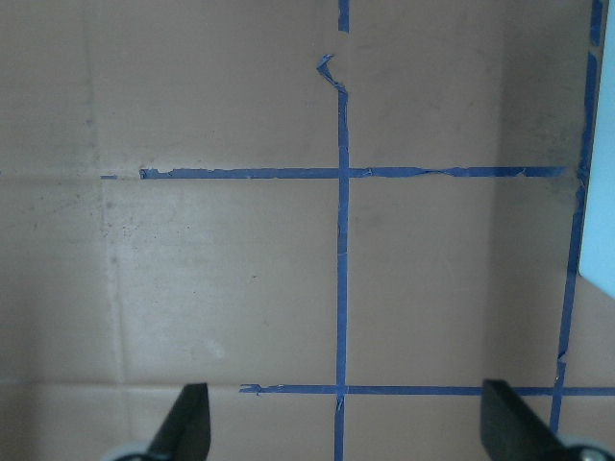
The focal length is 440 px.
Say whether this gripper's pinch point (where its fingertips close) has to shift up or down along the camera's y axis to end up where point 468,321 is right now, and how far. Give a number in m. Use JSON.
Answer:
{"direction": "down", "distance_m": 0.041}

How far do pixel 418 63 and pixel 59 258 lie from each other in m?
0.425

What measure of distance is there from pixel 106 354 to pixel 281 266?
0.225 meters

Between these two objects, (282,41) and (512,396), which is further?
(282,41)

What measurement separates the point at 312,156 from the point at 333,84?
72mm

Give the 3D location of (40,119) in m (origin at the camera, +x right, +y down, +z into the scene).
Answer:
(-0.278, -0.110, 0.451)

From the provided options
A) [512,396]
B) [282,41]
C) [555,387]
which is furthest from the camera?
[555,387]

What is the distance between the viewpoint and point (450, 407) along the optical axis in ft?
1.629

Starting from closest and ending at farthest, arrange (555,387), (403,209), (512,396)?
(512,396) < (403,209) < (555,387)

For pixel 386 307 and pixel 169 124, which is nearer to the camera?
pixel 169 124

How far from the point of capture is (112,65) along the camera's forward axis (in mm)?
438

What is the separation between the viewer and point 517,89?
0.428 meters

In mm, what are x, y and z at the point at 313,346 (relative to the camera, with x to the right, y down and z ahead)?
(0, 131, 488)

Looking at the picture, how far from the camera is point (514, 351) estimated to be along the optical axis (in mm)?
481

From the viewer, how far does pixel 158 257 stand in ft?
1.558

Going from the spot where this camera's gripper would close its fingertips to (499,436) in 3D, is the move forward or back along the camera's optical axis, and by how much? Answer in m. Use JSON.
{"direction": "back", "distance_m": 0.028}

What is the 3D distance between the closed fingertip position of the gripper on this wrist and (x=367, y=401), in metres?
0.369

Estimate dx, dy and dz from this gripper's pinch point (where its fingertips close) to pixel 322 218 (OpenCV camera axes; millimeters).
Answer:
(-1, -69, 300)

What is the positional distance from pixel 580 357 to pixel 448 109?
0.304 metres

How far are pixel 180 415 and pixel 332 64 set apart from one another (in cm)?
37.6

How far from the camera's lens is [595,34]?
16.37 inches

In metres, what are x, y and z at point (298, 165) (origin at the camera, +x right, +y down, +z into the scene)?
(-0.015, -0.063, 0.450)

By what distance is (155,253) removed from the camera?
0.474 metres

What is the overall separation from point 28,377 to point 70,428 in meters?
0.078

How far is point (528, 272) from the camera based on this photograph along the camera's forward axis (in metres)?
0.463

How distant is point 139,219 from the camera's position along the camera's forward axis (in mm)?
467
